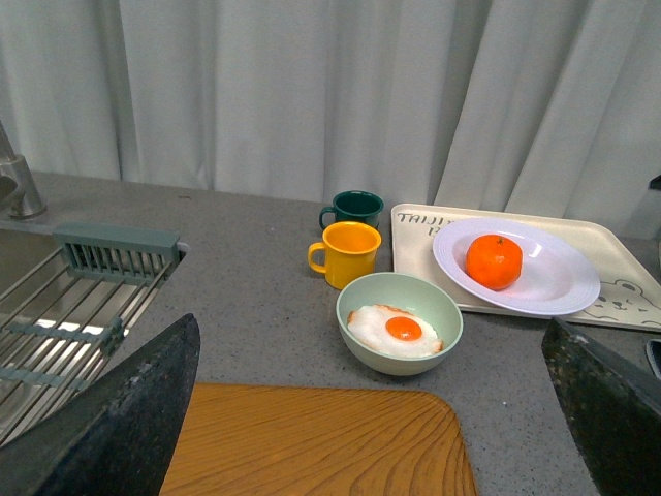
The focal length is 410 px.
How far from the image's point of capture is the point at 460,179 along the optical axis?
2.265 ft

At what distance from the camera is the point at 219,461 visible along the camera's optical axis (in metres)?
0.331

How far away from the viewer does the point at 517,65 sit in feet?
1.924

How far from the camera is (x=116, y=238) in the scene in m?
0.623

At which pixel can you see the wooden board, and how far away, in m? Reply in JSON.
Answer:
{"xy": [311, 445], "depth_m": 0.348}

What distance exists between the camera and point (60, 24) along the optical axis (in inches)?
25.11

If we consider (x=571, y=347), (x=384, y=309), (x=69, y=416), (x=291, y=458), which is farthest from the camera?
(x=384, y=309)

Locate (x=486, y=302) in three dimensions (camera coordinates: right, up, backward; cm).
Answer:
(20.5, -6.3, -53.8)

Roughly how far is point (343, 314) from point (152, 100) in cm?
50.9

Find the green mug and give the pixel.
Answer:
(356,207)

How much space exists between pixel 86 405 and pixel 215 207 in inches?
27.18

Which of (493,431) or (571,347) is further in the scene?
(493,431)

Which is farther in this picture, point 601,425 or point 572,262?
point 572,262

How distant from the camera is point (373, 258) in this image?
0.530 meters

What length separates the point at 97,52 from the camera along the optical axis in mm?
667

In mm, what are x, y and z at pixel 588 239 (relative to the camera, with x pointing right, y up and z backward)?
(435, 25, -690)

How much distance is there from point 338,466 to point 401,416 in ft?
0.253

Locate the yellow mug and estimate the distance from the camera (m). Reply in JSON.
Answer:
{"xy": [346, 251], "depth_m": 0.510}

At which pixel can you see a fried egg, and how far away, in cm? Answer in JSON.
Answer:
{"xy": [398, 329], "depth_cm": 45.5}

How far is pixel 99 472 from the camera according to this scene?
0.064 metres

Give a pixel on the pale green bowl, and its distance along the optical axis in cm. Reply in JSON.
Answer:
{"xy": [413, 364], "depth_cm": 39.1}

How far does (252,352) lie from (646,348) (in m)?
0.465
